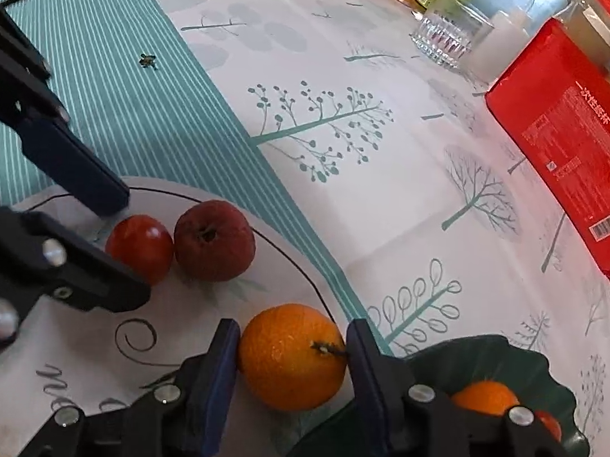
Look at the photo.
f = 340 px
For the dark red apple-like fruit at pixel column 211, row 238 to be centred across the width of the image, it must move to the right.
As the camera sees it, getting the dark red apple-like fruit at pixel column 211, row 238 to the smaller red tomato-like fruit at pixel column 139, row 240 takes a move of 1.0 inches left, 0.0 inches down and 0.2 inches back.
